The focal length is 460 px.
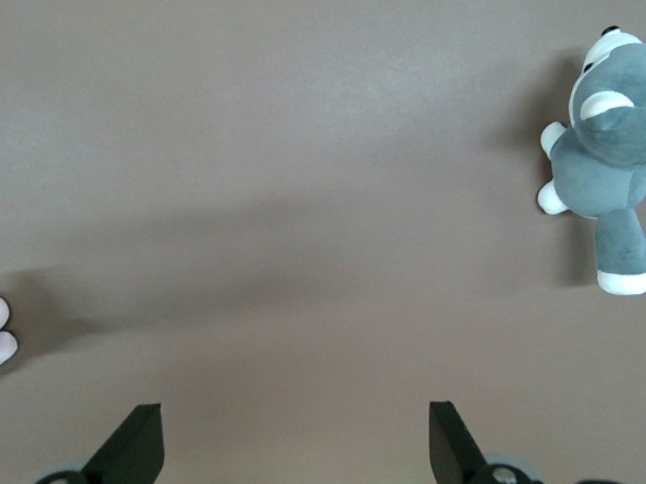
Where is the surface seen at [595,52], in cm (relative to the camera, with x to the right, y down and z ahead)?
(27.3, -19.1, 45.0)

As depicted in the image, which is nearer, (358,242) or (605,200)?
(605,200)

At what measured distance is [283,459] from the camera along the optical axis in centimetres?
65.2

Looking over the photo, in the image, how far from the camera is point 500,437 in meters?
0.641

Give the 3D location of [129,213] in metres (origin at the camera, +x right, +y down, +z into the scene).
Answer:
(-0.246, -0.036, 0.576)

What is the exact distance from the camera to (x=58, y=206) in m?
0.575

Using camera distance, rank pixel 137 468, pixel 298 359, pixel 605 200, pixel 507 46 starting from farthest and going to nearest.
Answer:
pixel 298 359 → pixel 507 46 → pixel 605 200 → pixel 137 468

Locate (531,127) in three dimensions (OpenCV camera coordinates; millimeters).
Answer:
(255, -140, 549)

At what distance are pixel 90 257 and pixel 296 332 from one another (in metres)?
0.285

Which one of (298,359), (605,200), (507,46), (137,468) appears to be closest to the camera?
(137,468)

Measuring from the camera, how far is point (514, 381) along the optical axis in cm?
62.2

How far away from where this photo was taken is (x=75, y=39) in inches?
20.96

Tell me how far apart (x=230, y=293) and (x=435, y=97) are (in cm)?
35.7

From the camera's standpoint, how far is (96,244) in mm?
585

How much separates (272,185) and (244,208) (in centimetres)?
4.6

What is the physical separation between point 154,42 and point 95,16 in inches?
2.85

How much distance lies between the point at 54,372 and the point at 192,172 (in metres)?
0.344

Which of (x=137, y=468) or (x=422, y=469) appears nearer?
(x=137, y=468)

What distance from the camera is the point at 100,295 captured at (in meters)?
0.600

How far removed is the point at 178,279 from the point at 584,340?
0.551 meters

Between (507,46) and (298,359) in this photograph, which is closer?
(507,46)

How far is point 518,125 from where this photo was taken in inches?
21.62

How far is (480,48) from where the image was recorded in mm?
531
